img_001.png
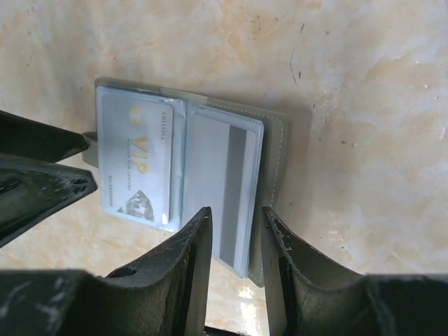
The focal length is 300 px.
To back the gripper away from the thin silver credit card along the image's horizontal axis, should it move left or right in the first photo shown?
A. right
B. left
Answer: A. right
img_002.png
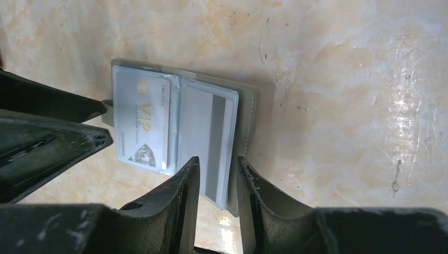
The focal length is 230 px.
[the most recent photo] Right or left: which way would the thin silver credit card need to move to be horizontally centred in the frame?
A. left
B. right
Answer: B. right
